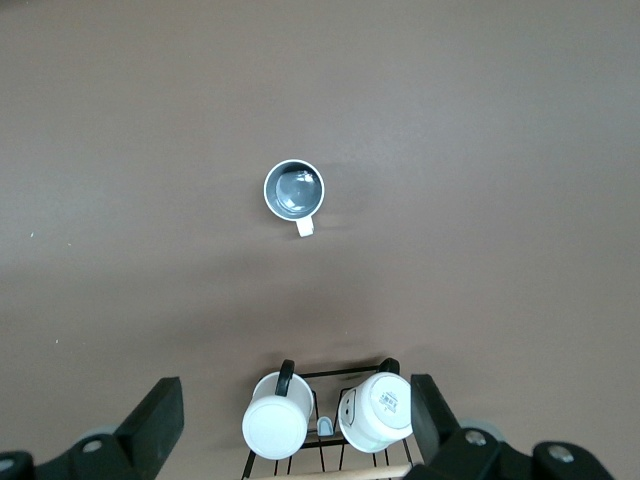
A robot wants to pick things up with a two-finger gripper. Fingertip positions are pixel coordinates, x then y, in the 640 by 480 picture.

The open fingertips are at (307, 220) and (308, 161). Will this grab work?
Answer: Yes

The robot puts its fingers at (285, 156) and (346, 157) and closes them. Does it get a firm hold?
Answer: No

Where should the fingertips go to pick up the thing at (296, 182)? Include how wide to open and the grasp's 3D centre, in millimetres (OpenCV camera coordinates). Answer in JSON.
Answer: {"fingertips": [[267, 171], [327, 181]], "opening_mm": 89, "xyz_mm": [-36, -95, 565]}

